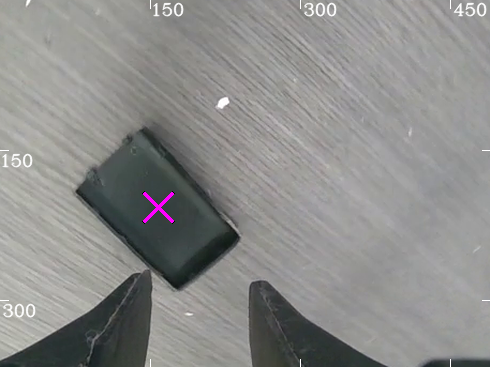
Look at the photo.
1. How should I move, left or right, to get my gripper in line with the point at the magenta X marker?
Left.
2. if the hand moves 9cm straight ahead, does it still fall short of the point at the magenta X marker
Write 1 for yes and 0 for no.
0
